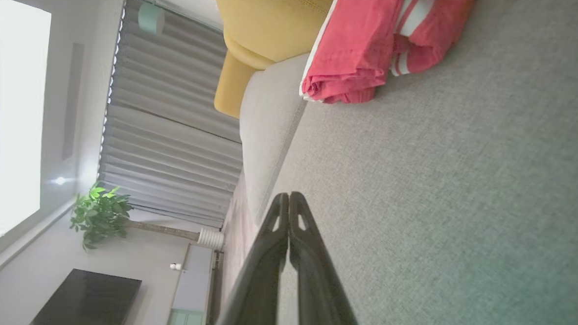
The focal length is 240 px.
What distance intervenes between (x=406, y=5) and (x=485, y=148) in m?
0.10

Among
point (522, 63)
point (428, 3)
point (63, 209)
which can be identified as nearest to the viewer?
point (522, 63)

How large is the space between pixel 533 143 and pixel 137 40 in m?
4.09

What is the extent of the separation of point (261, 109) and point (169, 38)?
3092mm

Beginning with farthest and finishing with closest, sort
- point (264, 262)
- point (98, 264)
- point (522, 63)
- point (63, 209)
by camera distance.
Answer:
point (63, 209), point (98, 264), point (522, 63), point (264, 262)

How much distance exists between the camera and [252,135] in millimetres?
1041

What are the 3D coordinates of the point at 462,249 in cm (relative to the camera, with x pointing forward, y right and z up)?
(12.3, 9.2, -4.6)

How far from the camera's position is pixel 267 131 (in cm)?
78.4

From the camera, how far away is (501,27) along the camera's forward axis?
13.9cm

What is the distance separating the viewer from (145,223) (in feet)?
11.29

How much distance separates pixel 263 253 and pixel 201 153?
4020mm

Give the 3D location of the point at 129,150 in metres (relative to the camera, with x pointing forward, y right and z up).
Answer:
(3.564, -2.371, 0.172)

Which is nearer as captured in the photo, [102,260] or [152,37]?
[102,260]

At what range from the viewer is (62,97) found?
2798 mm

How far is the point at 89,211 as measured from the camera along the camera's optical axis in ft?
9.69

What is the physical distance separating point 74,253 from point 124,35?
2794 mm

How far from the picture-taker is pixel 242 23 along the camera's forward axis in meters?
0.89

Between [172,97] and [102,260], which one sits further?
[172,97]

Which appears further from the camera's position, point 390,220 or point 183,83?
point 183,83

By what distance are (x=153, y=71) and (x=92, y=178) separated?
5.978ft

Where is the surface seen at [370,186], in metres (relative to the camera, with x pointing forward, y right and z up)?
(0.195, 0.066, -0.019)

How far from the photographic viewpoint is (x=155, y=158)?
145.03 inches

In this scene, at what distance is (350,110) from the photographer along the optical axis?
0.26 m
